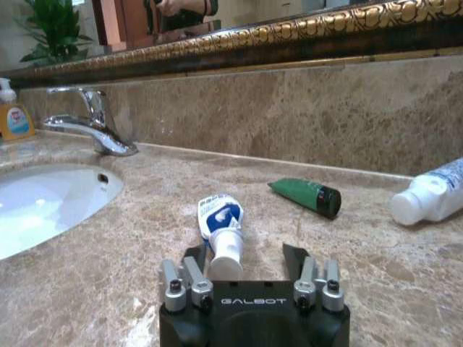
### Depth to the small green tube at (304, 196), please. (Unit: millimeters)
Roughly 293 millimeters from the viewpoint.

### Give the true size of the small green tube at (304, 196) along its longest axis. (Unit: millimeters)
My estimate is 90 millimeters.

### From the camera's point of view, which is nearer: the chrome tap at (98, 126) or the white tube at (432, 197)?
Should be the white tube.

